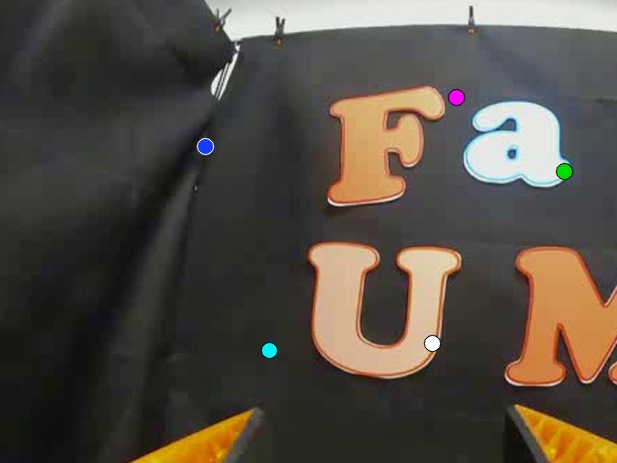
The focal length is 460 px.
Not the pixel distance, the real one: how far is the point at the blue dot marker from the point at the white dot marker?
About 74.2 centimeters.
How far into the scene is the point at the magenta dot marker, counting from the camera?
97.5 centimeters from the camera.
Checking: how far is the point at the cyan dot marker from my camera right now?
Approximately 87.4 centimeters.
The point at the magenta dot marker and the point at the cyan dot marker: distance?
Roughly 75.1 centimeters.
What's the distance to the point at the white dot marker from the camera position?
I'd estimate 78.7 centimeters.
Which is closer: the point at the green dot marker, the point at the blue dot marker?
Closer: the point at the green dot marker
